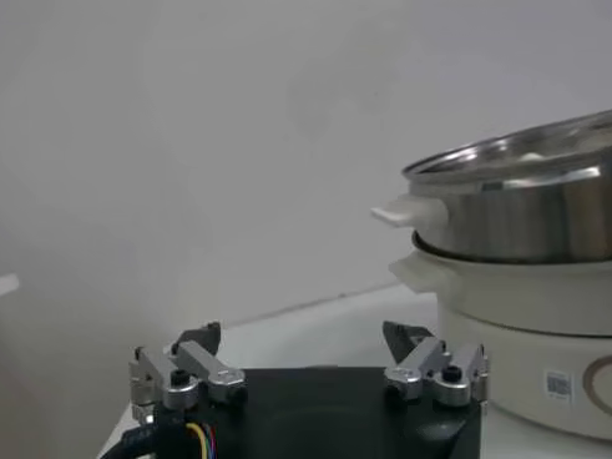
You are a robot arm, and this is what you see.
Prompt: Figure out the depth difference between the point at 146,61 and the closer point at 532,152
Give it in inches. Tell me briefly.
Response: Looks like 5.0 in.

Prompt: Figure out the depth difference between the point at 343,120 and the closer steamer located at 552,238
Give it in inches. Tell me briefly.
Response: Looks like 15.5 in.

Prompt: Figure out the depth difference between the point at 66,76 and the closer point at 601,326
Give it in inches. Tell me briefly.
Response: Looks like 13.3 in.

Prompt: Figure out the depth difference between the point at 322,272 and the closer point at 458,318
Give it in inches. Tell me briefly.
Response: Looks like 13.6 in.

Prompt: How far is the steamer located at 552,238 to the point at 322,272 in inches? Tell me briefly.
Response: I get 18.3 in.

